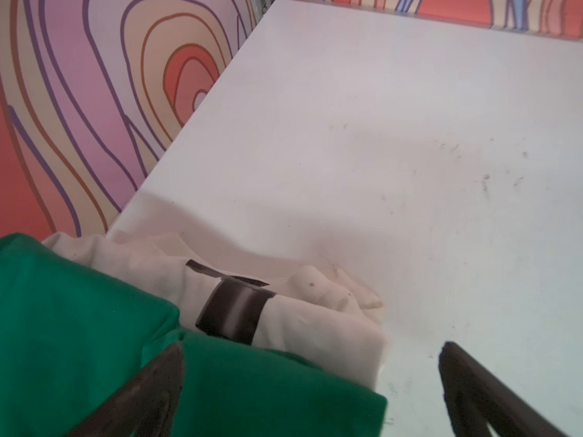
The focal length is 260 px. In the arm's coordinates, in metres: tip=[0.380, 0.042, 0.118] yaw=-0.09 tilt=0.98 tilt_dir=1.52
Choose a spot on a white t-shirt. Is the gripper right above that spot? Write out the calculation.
White t-shirt: at (311, 325)
Going straight down, the gripper lands at: (313, 365)
Error right in the image ≈ -0.002 m
Error up in the image ≈ 0.017 m
Image right, in the arm's axes = (cos(yaw), sin(yaw)) = (cos(-0.09), sin(-0.09)) = (0.996, -0.090)
Image up, in the arm's axes = (-sin(yaw), cos(yaw)) = (0.090, 0.996)
Move = error right × image right + error up × image up = -0.002 × (0.996, -0.090) + 0.017 × (0.090, 0.996) = (0.000, 0.017) m
New position = tip + move = (0.380, 0.042) + (0.000, 0.017) = (0.380, 0.059) m
Length of the move = √(0.000² + 0.017²) = 0.017 m
Lined up (within 0.02 m)? 0.017 < 0.02, so yes
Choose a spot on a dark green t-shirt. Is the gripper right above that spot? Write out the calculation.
Dark green t-shirt: at (37, 346)
Going straight down, the gripper lands at: (313, 365)
Error right in the image ≈ -0.126 m
Error up in the image ≈ 0.008 m
Image right, in the arm's axes = (cos(yaw), sin(yaw)) = (cos(-0.09), sin(-0.09)) = (0.996, -0.090)
Image up, in the arm's axes = (-sin(yaw), cos(yaw)) = (0.090, 0.996)
Move = error right × image right + error up × image up = -0.126 × (0.996, -0.090) + 0.008 × (0.090, 0.996) = (-0.125, 0.019) m
New position = tip + move = (0.380, 0.042) + (-0.125, 0.019) = (0.255, 0.061) m
Length of the move = √((-0.125)² + 0.019²) = 0.126 m
Lined up (within 0.02 m)? 0.126 ≥ 0.02, so no
